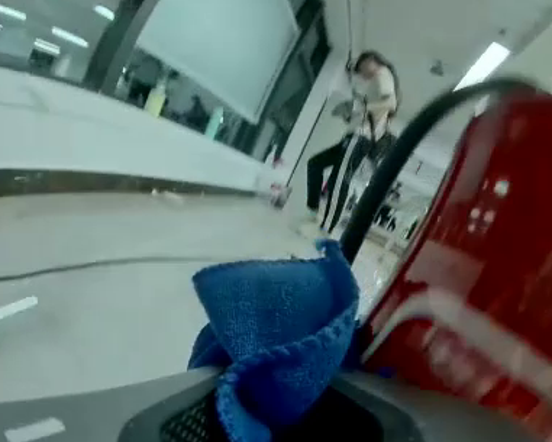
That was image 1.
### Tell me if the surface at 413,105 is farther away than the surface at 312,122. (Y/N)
Y

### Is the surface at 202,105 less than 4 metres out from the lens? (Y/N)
Y

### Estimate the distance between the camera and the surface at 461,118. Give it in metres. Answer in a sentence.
It's roughly 2.91 metres from the lens.

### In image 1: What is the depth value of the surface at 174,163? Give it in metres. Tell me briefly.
Looks like 1.12 metres.

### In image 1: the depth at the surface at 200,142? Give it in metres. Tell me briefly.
Around 1.25 metres.

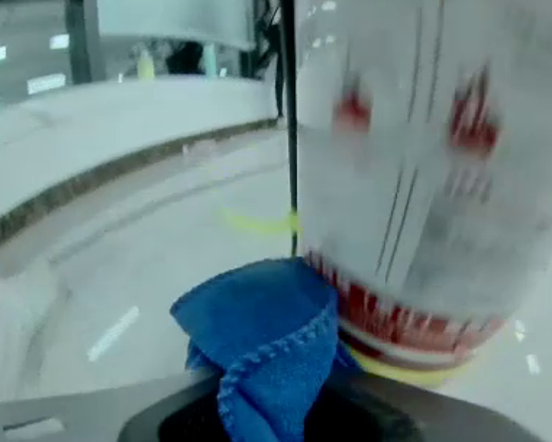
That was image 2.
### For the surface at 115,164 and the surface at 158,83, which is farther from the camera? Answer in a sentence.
The farther one is the surface at 158,83.

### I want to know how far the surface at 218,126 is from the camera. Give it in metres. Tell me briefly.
Estimated at 1.30 metres.

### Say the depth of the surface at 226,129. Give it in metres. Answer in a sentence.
The depth is 1.38 metres.

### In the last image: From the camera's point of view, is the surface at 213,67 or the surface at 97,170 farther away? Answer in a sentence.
The surface at 213,67 is the farther one.

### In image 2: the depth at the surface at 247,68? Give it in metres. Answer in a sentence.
It's roughly 1.97 metres from the lens.

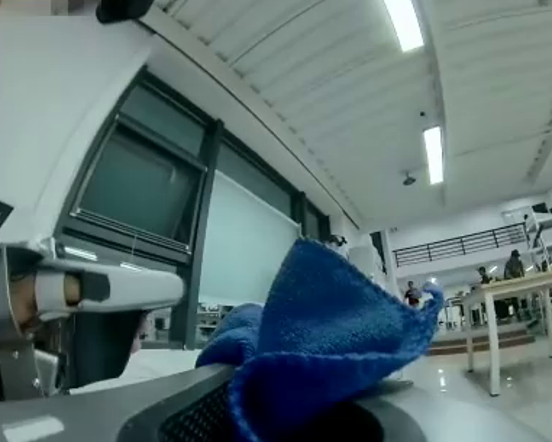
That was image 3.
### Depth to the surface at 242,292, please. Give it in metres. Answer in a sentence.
That's 1.91 metres.

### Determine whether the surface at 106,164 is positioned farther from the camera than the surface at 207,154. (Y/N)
N

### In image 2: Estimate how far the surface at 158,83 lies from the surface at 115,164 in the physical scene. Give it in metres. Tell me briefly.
Approximately 0.45 metres.

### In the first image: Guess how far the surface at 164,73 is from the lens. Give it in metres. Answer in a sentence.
It's about 1.16 metres away.

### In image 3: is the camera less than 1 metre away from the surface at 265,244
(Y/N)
N

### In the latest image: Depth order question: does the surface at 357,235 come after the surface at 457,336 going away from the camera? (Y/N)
Y

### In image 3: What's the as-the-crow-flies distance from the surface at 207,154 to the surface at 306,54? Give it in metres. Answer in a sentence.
That's roughly 1.30 metres.

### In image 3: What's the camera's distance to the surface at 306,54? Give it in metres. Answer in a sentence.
I'd estimate 1.83 metres.

